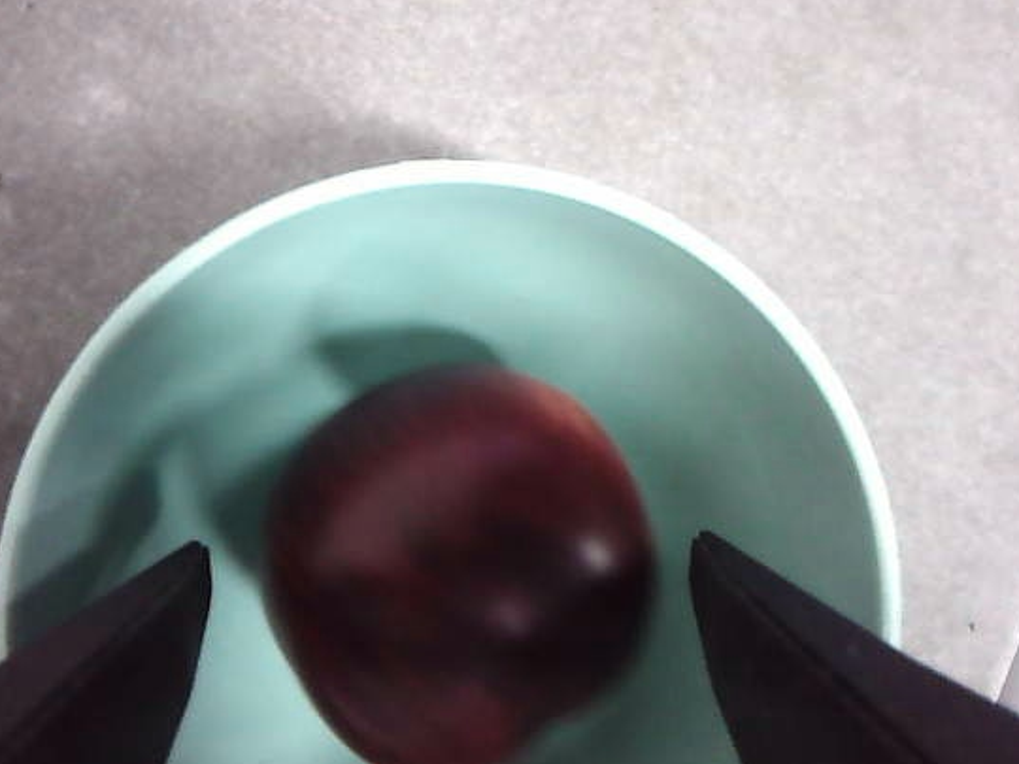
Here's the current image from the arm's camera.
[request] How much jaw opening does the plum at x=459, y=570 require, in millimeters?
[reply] Roughly 56 millimeters
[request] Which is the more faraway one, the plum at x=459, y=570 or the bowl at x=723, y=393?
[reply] The bowl
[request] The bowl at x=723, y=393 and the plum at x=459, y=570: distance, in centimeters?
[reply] Roughly 5.6 centimeters
